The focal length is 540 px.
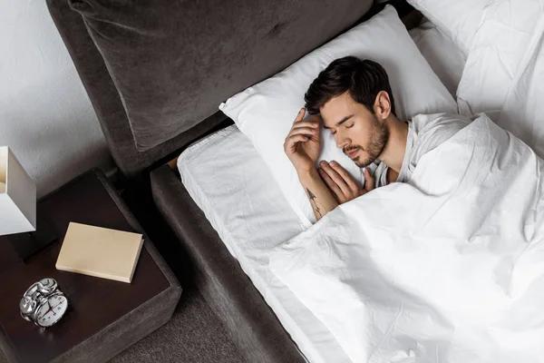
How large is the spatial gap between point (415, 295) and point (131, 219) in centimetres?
75

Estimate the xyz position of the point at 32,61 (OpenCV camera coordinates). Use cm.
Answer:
(-57, -29, 129)

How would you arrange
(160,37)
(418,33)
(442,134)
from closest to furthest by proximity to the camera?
(160,37)
(442,134)
(418,33)

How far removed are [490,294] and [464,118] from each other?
0.48 metres

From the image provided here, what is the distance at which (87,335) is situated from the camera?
50.3 inches

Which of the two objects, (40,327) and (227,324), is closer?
(40,327)

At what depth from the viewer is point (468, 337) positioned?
3.86 ft

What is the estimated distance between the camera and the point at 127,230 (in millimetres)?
1423

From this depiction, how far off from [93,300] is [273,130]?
613 mm

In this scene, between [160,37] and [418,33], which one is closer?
[160,37]

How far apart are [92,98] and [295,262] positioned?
61 centimetres

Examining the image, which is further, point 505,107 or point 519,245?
point 505,107

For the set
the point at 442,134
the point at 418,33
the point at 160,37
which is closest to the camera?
the point at 160,37

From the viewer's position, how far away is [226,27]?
1.19 metres

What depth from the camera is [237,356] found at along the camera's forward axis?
1.63 metres

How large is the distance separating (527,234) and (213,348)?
946mm

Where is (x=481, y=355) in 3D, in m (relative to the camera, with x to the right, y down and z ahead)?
(0.45, 0.38, 1.17)

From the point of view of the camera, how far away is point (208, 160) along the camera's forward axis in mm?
1473

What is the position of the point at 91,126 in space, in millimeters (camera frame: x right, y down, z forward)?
(-528, -160, 1575)

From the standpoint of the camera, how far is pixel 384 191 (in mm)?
1269

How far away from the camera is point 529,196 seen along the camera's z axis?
1.24 m

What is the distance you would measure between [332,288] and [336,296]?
2cm

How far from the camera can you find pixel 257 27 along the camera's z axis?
4.10 ft
